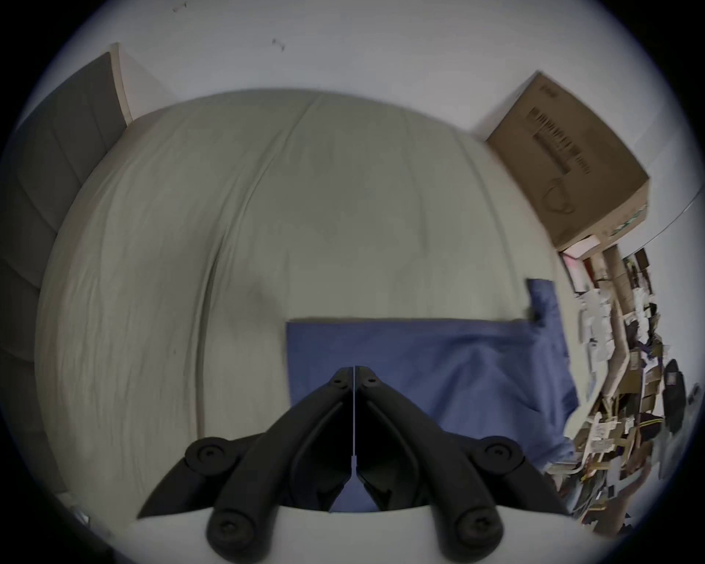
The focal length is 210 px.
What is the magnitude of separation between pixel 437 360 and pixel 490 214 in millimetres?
367

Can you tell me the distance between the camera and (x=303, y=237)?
0.847 ft

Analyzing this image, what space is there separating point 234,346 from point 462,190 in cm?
51.1

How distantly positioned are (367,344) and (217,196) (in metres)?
0.294

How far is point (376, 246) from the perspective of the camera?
0.915 feet

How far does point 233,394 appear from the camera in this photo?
172mm

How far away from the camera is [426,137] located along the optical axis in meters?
0.474

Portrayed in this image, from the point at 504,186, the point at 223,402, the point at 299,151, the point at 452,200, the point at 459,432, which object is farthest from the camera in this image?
the point at 504,186

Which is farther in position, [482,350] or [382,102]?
[382,102]

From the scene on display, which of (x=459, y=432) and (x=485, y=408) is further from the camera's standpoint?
(x=485, y=408)

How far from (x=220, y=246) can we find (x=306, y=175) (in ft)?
0.565

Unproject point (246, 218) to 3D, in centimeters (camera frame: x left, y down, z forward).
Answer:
(14.2, -8.7, 24.9)

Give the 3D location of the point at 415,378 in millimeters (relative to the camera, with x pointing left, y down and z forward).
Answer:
(-74, 112, 222)

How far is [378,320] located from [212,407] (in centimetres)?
21.1

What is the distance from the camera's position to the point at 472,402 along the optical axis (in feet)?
0.737

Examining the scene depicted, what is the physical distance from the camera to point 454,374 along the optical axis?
23.4cm

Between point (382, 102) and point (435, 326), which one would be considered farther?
point (382, 102)

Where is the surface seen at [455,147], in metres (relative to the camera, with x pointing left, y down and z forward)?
(-0.318, -0.421, 0.507)

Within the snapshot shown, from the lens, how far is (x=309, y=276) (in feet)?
0.788

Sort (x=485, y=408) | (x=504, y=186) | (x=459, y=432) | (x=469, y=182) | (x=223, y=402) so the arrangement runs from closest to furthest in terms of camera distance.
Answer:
(x=223, y=402), (x=459, y=432), (x=485, y=408), (x=469, y=182), (x=504, y=186)

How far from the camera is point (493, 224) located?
38.7cm

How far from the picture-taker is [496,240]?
0.366 metres

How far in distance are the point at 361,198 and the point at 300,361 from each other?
246 mm
